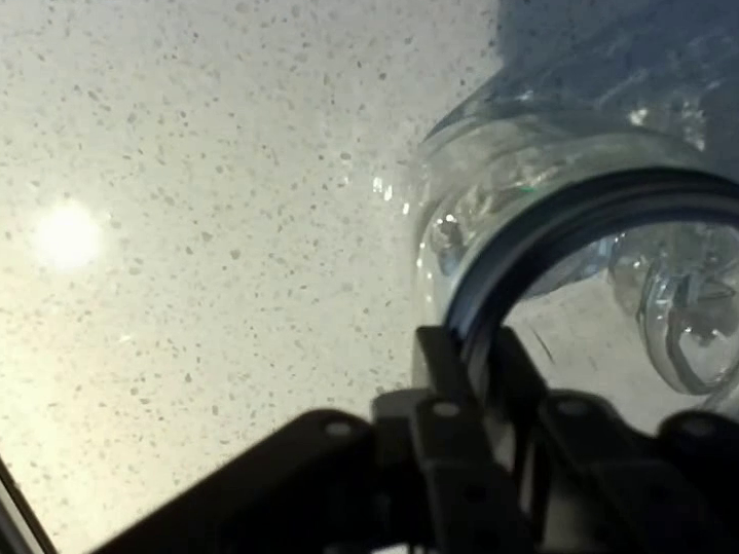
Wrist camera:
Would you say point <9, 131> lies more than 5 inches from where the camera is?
Yes.
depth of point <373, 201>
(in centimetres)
Around 32.3 centimetres.
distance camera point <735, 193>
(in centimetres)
Depth: 16.5 centimetres.
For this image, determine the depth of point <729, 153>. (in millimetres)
I'd estimate 338 millimetres.
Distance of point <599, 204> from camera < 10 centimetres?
No.
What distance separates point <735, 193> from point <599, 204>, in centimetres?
Around 3.0 centimetres.
